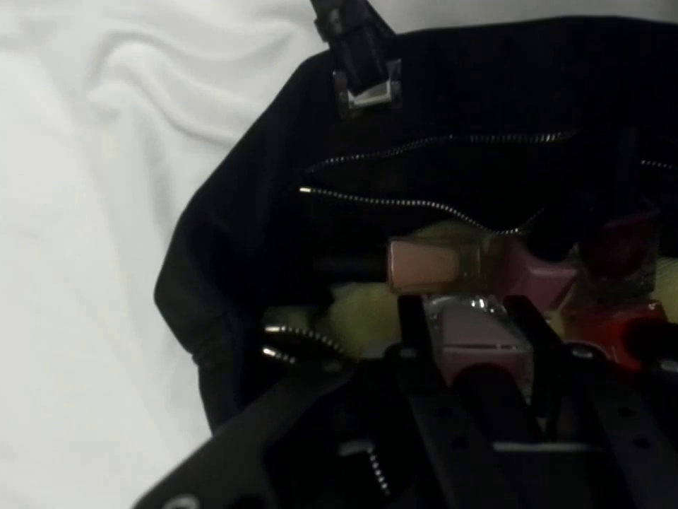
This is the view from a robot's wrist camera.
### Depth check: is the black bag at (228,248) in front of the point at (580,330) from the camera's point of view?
yep

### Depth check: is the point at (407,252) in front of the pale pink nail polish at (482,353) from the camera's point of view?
nope

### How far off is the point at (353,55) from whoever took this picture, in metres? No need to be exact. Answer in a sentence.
The camera is separated from the point at (353,55) by 0.18 metres.

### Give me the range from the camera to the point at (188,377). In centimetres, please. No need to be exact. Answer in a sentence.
Measured from the camera, the point at (188,377) is 34 centimetres away.

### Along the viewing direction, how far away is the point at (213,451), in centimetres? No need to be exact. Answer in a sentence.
Measured from the camera, the point at (213,451) is 9 centimetres away.

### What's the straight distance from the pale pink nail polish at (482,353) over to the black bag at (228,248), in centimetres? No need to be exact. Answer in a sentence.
Taking depth into account, the pale pink nail polish at (482,353) and the black bag at (228,248) are 9 centimetres apart.

